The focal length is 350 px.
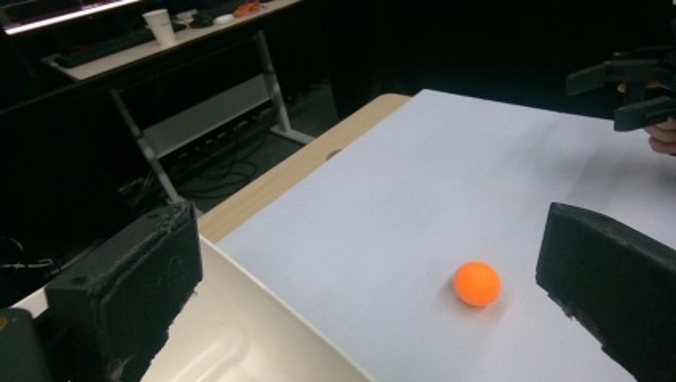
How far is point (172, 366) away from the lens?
31.3 cm

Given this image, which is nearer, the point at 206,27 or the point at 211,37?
the point at 211,37

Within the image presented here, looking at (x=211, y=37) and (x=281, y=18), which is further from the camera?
(x=281, y=18)

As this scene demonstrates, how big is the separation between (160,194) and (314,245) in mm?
1680

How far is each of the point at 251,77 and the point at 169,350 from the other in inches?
81.60

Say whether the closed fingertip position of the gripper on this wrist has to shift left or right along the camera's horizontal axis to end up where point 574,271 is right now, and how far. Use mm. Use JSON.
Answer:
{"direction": "right", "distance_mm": 43}

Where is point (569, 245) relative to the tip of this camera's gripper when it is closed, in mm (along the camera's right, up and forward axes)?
(43, -5, -36)

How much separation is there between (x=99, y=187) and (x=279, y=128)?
1193mm

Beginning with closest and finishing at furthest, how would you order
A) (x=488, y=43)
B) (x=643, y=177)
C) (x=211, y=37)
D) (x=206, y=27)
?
1. (x=643, y=177)
2. (x=488, y=43)
3. (x=211, y=37)
4. (x=206, y=27)

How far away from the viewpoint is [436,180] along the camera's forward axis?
0.48m

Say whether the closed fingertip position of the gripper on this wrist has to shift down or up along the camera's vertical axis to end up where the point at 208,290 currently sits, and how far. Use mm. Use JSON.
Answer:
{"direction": "down", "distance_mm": 81}

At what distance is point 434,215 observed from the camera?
0.43 meters

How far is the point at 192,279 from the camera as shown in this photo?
8.2cm

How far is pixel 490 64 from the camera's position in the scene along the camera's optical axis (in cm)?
107.9

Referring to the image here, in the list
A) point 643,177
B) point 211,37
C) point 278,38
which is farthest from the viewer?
point 278,38

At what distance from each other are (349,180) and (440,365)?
0.948 feet

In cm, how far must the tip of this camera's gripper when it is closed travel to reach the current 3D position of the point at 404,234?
31.4

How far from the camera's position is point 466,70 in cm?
115.6

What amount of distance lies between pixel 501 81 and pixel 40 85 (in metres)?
1.54

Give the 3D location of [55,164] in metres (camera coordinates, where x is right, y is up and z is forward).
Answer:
(-1.018, 0.096, 1.233)

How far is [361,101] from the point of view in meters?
1.70

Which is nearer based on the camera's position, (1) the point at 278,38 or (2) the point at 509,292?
(2) the point at 509,292

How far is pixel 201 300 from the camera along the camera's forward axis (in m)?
0.31

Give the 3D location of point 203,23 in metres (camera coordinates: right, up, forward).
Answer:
(-0.530, 0.662, 1.351)

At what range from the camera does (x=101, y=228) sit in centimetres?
141.1

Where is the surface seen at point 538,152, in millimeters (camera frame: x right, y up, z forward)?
(287, 57, 494)

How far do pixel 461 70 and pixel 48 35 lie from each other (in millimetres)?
1605
